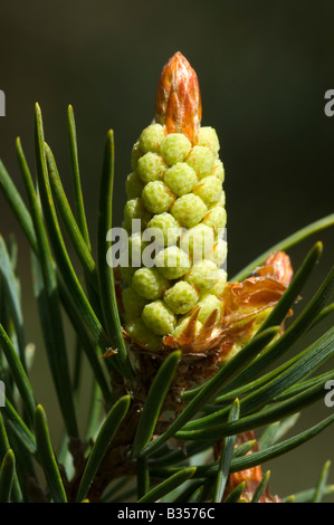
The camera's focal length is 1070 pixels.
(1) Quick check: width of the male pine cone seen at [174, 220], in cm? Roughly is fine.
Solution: 1 centimeter.
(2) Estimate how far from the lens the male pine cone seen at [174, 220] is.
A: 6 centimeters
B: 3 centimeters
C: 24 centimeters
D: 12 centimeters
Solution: D
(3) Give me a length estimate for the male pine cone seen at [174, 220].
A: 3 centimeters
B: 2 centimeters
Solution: A
